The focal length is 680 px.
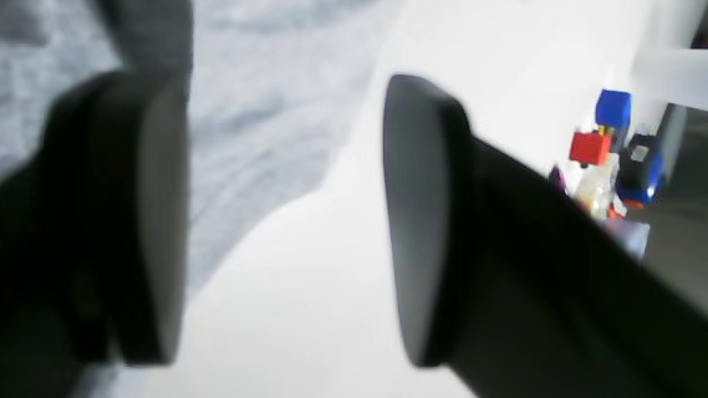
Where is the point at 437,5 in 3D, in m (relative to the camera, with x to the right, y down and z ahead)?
(0.047, -0.112, 0.396)

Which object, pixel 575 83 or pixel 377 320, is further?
pixel 575 83

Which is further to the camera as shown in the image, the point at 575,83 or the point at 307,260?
the point at 575,83

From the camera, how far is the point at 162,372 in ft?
0.865

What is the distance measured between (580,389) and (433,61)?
357 mm

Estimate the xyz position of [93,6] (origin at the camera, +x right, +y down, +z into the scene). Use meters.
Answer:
(-0.076, -0.056, 0.191)

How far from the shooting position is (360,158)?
1.189 ft

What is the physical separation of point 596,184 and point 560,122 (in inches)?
5.65

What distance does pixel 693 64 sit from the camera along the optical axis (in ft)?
3.204

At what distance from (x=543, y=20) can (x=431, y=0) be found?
0.236 metres

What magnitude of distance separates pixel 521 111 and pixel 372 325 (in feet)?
0.854

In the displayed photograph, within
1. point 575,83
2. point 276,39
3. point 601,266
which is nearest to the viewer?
point 601,266

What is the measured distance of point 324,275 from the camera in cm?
35.8

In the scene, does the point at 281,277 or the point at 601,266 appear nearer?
the point at 601,266

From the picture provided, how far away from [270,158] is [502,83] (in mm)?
292

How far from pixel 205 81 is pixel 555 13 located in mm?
454

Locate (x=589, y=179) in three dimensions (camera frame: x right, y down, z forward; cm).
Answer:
(27.3, -2.4, 83.5)

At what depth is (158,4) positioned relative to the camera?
0.207 m

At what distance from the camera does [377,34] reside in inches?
13.53

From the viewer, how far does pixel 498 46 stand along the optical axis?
0.505 meters

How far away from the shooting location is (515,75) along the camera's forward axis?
0.557 metres

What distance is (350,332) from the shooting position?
0.407 m

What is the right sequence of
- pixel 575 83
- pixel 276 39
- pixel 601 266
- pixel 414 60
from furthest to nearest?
pixel 575 83, pixel 414 60, pixel 276 39, pixel 601 266
